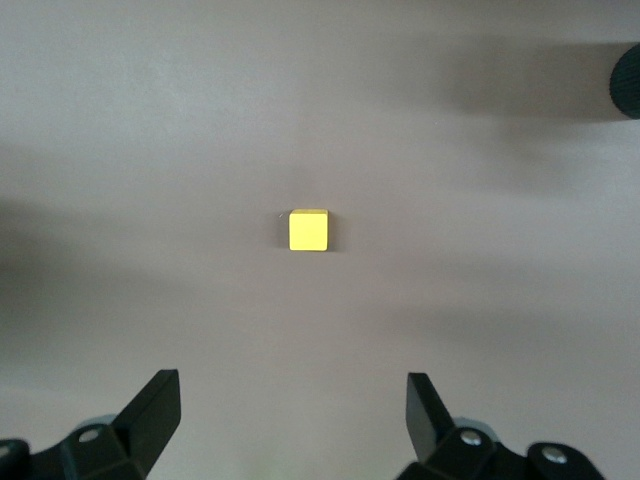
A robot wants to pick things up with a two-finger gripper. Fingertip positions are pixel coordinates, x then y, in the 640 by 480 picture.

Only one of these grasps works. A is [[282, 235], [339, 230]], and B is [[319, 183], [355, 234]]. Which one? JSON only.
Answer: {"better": "A", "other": "slips"}

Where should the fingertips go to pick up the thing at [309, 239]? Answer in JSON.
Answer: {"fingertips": [[286, 228], [335, 229]]}

